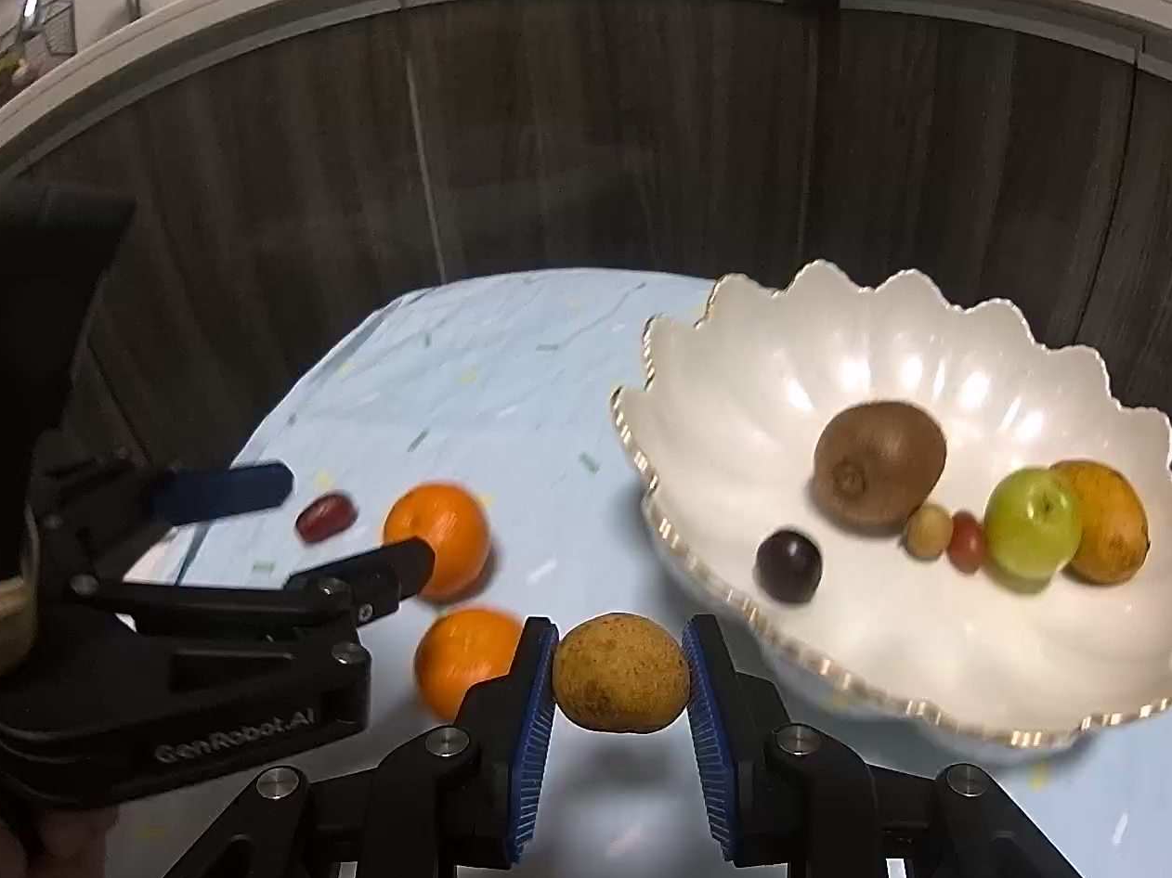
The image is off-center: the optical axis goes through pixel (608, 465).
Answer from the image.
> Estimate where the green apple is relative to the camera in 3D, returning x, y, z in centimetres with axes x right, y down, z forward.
17.0, 1.8, 18.9
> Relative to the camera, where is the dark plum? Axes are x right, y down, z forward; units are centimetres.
6.3, 3.1, 20.4
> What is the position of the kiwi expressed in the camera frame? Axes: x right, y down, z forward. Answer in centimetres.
10.6, -0.8, 21.4
